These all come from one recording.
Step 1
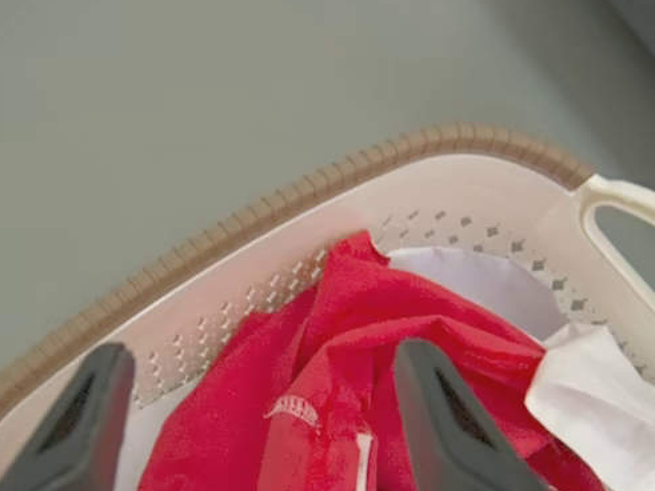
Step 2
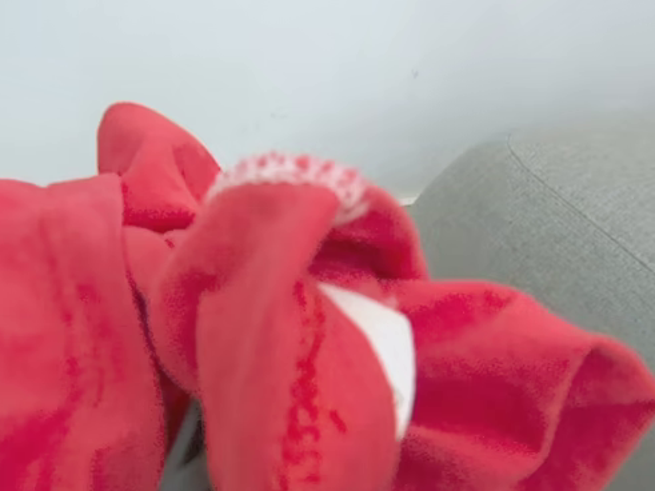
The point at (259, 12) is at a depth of 622 millimetres.
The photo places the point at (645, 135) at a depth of 564 millimetres.
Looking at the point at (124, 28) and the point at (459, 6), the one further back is the point at (459, 6).
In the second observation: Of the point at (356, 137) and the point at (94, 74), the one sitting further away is the point at (356, 137).
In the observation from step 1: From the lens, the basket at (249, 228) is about 259 millimetres away.
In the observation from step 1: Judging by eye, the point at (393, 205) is 307 millimetres from the camera.
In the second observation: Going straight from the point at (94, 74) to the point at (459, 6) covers 411 millimetres.
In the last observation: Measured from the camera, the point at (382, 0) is 696 millimetres away.
